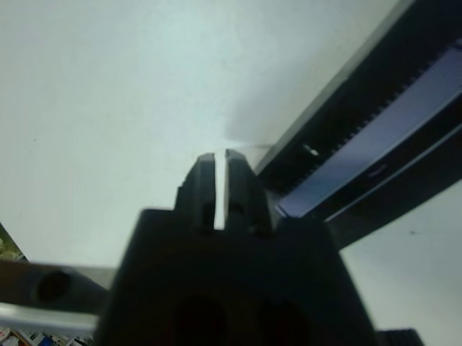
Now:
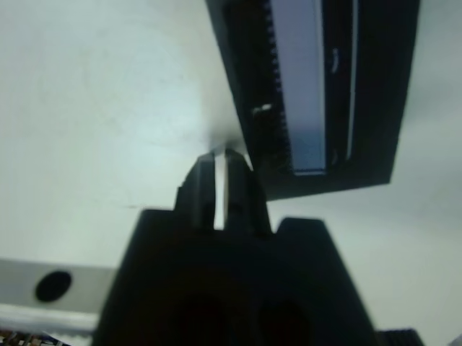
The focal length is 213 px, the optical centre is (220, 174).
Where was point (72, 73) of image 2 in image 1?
[249, 139]
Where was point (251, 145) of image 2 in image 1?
moved
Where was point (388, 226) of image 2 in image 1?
out of view
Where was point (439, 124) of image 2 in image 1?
out of view
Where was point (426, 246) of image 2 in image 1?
out of view
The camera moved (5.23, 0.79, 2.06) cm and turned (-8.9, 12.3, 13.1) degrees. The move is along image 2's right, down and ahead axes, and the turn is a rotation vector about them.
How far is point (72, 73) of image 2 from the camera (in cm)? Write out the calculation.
Same point in image 1: (249, 139)
Lens distortion: small
Without the rotation = (249, 139) rotated by (8.9, -12.3, -13.1) degrees = (191, 103)
Shift in x = 191 − 72 = 119 px
Pixels from centre = 191 − 220 = -29 px
Depth = (focal length × move right − pixels from centre × move ahead) / shift = (213 × 5.23 − (-29) × 2.06) / 119 = (1113.99 − (-59.74)) / 119 = 1173.73 / 119 = 9.9 cm
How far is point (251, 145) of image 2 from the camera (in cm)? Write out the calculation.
Same point in image 1: it moved, so can't triangulate
Depth ≈ 9.8 cm
